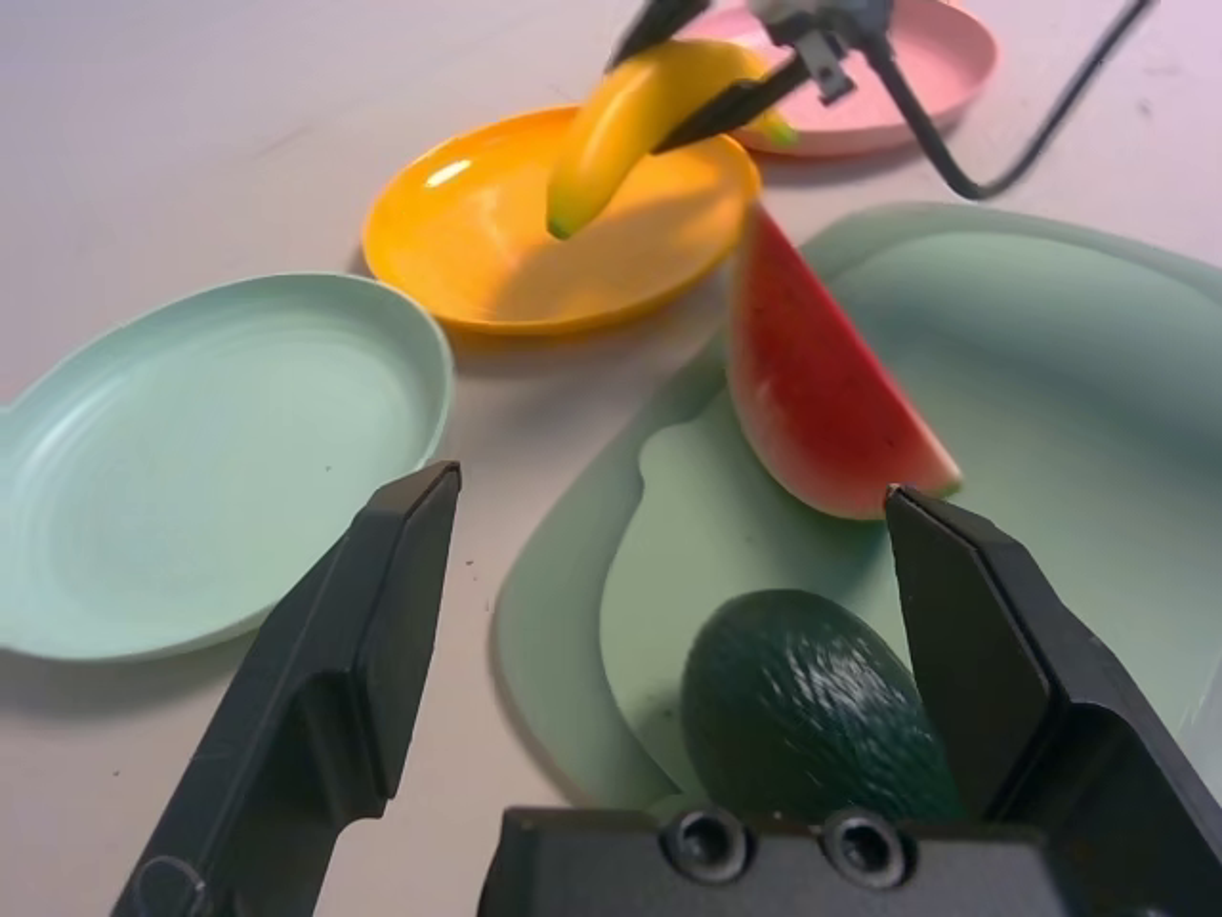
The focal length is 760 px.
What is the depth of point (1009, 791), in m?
0.09
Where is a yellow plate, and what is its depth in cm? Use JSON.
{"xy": [455, 234], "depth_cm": 39.0}
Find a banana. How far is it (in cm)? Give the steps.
Location: (646, 96)
Edges: (602, 82), (656, 146)
Size in the image = sqrt((656 - 602)^2 + (146 - 82)^2) = 84 px
True size: about 3.4 cm
Distance from the camera = focal length * true size / size in the image = 760 * 3.4 / 84 = 30.8 cm
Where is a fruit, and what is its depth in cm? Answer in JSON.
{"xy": [808, 726], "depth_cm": 15.9}
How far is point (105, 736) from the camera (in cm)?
25.1
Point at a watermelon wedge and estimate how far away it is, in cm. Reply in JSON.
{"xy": [829, 421], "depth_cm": 22.3}
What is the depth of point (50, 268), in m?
0.43
